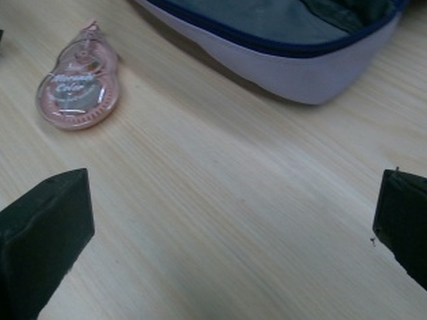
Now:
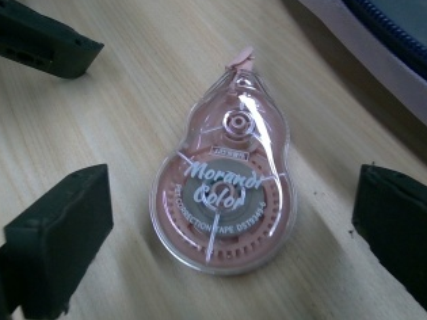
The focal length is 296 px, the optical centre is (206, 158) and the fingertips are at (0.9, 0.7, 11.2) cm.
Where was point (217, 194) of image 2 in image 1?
[69, 86]
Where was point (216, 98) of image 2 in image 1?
[72, 46]
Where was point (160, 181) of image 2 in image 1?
[39, 87]
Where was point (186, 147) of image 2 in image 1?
[54, 71]
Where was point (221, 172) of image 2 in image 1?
[72, 76]
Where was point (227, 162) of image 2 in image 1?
[77, 72]
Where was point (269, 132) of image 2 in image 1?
[103, 57]
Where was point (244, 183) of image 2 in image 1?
[85, 79]
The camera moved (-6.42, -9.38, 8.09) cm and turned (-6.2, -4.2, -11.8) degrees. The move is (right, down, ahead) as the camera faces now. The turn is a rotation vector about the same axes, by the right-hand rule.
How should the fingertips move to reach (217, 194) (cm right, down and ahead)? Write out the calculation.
Match in image 1: (69, 86)
Lens distortion: small
Corrected for the turn = (69, 86) rotated by (6.2, 4.2, 11.8) degrees = (111, 29)
Disparity in y = 29 - 194 = -165 px
Pixels from centre = 29 - 158 = -129 px
Depth = (focal length * move down - pixels from centre * move ahead) / disparity = (296 * (-9.38) - (-129) * 8.09) / (-165) = (-2776.48 - (-1043.61)) / (-165) = -1732.87 / (-165) = 10.5 cm
Right of the camera = (x - centre x) * depth / focal length = (217 - 206) * 10.5 / 296 = 0.4 cm
Down from the camera = (y - centre y) * depth / focal length = (194 - 158) * 10.5 / 296 = 1.3 cm
Offset = (right, down, depth) - fingertips = (0.4, 1.3, 10.5) - (0.9, 0.7, 11.2) = (-0.5, 0.6, -0.7) cm
If I closed now, would that point be between the fingertips? yes
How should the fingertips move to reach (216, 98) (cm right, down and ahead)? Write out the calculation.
Match in image 1: (72, 46)
Lens distortion: small
Corrected for the turn = (72, 46) rotated by (6.2, 4.2, 11.8) degrees = (120, -12)
Disparity in y = -12 - 98 = -110 px
Pixels from centre = -12 - 158 = -170 px
Depth = (focal length * move down - pixels from centre * move ahead) / disparity = (296 * (-9.38) - (-170) * 8.09) / (-110) = (-2776.48 - (-1375.3)) / (-110) = -1401.18 / (-110) = 12.7 cm
Right of the camera = (x - centre x) * depth / focal length = (216 - 206) * 12.7 / 296 = 0.4 cm
Down from the camera = (y - centre y) * depth / focal length = (98 - 158) * 12.7 / 296 = -2.6 cm
Offset = (right, down, depth) - fingertips = (0.4, -2.6, 12.7) - (0.9, 0.7, 11.2) = (-0.5, -3.3, 1.5) cm
If I closed now, would that point be between the fingertips? no
